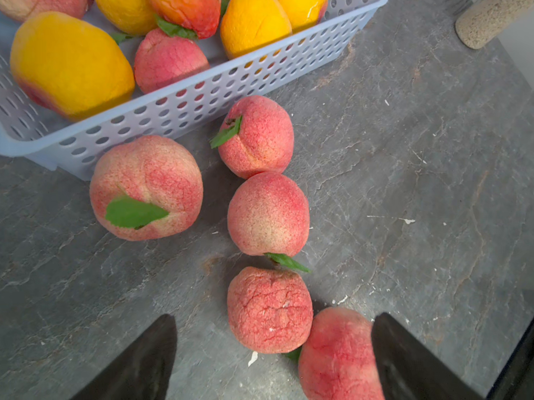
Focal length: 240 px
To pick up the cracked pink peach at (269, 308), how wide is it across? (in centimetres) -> ~6.6 centimetres
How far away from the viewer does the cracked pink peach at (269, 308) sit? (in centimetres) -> ~17.1 centimetres
